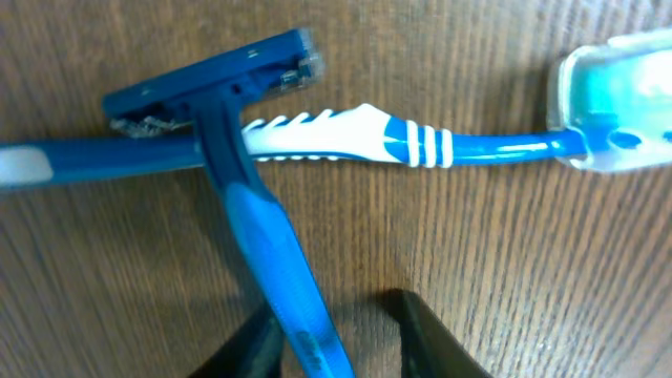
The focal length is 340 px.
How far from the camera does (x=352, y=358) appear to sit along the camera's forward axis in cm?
10.5

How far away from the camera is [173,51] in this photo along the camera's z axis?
0.242ft

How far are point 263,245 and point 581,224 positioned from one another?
81 millimetres

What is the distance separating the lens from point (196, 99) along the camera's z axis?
66 mm

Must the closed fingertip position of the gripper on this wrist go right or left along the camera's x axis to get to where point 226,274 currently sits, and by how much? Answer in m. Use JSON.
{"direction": "left", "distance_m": 0.029}

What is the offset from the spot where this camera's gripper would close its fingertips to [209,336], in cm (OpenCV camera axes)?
(-3.7, 1.0, 0.8)

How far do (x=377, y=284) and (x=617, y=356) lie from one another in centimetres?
8.0

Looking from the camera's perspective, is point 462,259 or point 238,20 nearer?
point 238,20

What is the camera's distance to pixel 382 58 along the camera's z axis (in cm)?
7.4

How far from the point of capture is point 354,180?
8.4 centimetres

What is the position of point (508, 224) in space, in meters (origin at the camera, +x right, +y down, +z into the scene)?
(0.045, 0.009, 0.087)

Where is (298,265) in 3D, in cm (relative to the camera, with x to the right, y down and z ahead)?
(-0.7, 1.7, 7.4)

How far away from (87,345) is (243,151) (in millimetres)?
90

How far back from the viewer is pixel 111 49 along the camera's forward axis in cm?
7.4

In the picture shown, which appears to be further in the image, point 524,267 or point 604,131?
point 524,267

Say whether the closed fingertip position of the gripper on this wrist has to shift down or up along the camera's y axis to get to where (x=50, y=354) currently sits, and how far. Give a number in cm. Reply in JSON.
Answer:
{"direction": "down", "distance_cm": 1.8}

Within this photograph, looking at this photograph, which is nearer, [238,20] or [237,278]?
[238,20]

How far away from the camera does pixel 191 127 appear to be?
0.236ft

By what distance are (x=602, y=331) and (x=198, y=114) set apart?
125mm

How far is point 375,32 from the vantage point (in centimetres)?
7.2

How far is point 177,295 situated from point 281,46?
0.075 m

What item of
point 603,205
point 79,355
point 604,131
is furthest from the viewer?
point 79,355

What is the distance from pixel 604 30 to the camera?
0.070 m

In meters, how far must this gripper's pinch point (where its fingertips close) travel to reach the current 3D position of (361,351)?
0.020

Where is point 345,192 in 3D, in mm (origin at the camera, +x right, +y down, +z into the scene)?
(3, 1, 85)

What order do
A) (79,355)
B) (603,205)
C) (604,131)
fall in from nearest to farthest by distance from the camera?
1. (604,131)
2. (603,205)
3. (79,355)

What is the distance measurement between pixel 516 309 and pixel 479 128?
2.20 inches
